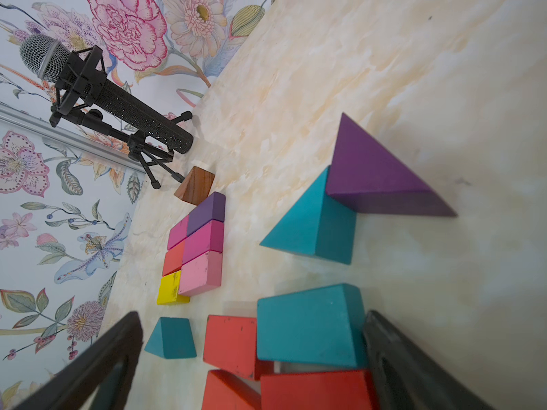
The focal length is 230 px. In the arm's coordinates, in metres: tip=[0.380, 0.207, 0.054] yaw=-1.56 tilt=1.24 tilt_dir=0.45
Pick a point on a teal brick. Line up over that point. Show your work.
Teal brick: at (308, 326)
Spot straight below the gripper: (302, 331)
Gap right in the image ≈ 0.003 m
Gap up in the image ≈ 0.002 m
Image right, in the arm's axes = (cos(yaw), sin(yaw)) = (cos(-1.56), sin(-1.56)) = (0.011, -1.000)
Image up, in the arm's axes = (-sin(yaw), cos(yaw)) = (1.000, 0.011)
Move = gap right · image right + gap up · image up = 0.003 · (0.011, -1.000) + 0.002 · (1.000, 0.011) = (0.002, -0.003) m
Target = tip + move = (0.380, 0.207) + (0.002, -0.003) = (0.382, 0.204) m
Distance to move = √(0.002² + (-0.003)²) = 0.004 m
Lined up before the move (within 0.02 m)? 0.004 < 0.02, so yes
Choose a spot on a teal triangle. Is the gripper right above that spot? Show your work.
Teal triangle: at (308, 223)
Spot straight below the gripper: (302, 331)
Gap right in the image ≈ 0.022 m
Gap up in the image ≈ 0.041 m
Image right, in the arm's axes = (cos(yaw), sin(yaw)) = (cos(-1.56), sin(-1.56)) = (0.011, -1.000)
Image up, in the arm's axes = (-sin(yaw), cos(yaw)) = (1.000, 0.011)
Move = gap right · image right + gap up · image up = 0.022 · (0.011, -1.000) + 0.041 · (1.000, 0.011) = (0.041, -0.022) m
Target = tip + move = (0.380, 0.207) + (0.041, -0.022) = (0.421, 0.185) m
Distance to move = √(0.041² + (-0.022)²) = 0.047 m
Lined up (within 0.02 m)? 0.047 ≥ 0.02, so no
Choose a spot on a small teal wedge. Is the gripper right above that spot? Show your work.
Small teal wedge: at (171, 339)
Spot straight below the gripper: (302, 331)
Gap right in the image ≈ -0.145 m
Gap up in the image ≈ 0.001 m
Image right, in the arm's axes = (cos(yaw), sin(yaw)) = (cos(-1.56), sin(-1.56)) = (0.011, -1.000)
Image up, in the arm's axes = (-sin(yaw), cos(yaw)) = (1.000, 0.011)
Move = gap right · image right + gap up · image up = -0.145 · (0.011, -1.000) + 0.001 · (1.000, 0.011) = (-0.001, 0.145) m
Target = tip + move = (0.380, 0.207) + (-0.001, 0.145) = (0.379, 0.352) m
Distance to move = √((-0.001)² + 0.145²) = 0.145 m
Lined up (within 0.02 m)? 0.145 ≥ 0.02, so no
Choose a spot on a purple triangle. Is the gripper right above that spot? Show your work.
Purple triangle: at (368, 173)
Spot straight below the gripper: (302, 331)
Gap right in the image ≈ 0.055 m
Gap up in the image ≈ 0.050 m
Image right, in the arm's axes = (cos(yaw), sin(yaw)) = (cos(-1.56), sin(-1.56)) = (0.011, -1.000)
Image up, in the arm's axes = (-sin(yaw), cos(yaw)) = (1.000, 0.011)
Move = gap right · image right + gap up · image up = 0.055 · (0.011, -1.000) + 0.050 · (1.000, 0.011) = (0.051, -0.054) m
Target = tip + move = (0.380, 0.207) + (0.051, -0.054) = (0.431, 0.153) m
Distance to move = √(0.051² + (-0.054)²) = 0.074 m
Lined up (within 0.02 m)? 0.074 ≥ 0.02, so no
